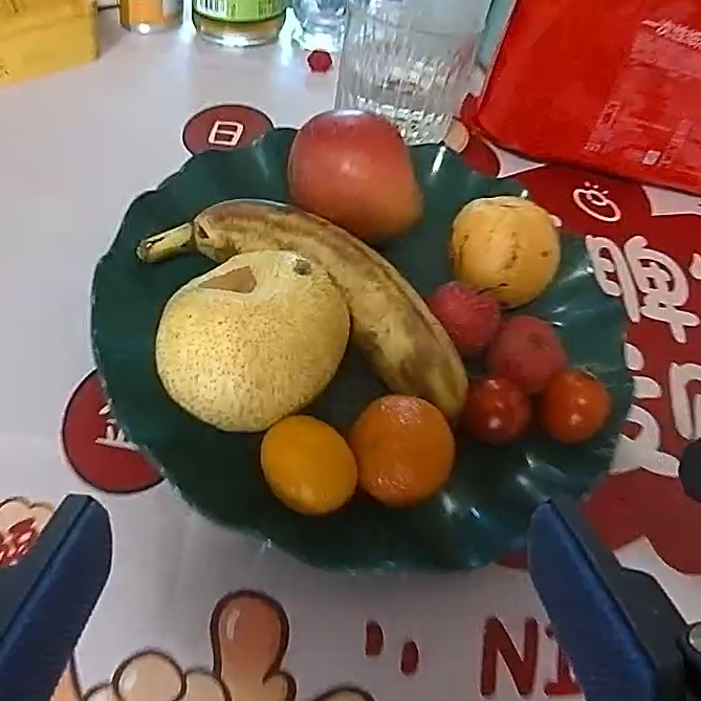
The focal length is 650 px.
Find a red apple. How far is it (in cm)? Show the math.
Location: (353, 173)
Opposite edges: (287, 177), (415, 177)
Size in pixels = 415 − 287 = 128 px
Real size ≈ 5.9 cm
Distance from the camera = focal length × real size / size in pixels = 650 × 5.9 / 128 = 30.0 cm
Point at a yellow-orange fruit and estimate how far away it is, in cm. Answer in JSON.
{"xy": [505, 252], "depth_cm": 27.2}
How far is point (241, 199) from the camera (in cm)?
31.9
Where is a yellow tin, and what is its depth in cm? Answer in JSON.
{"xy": [18, 16], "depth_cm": 37.0}
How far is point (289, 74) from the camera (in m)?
0.434
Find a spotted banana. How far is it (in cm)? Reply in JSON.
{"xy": [369, 299], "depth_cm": 25.8}
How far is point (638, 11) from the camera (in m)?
0.299
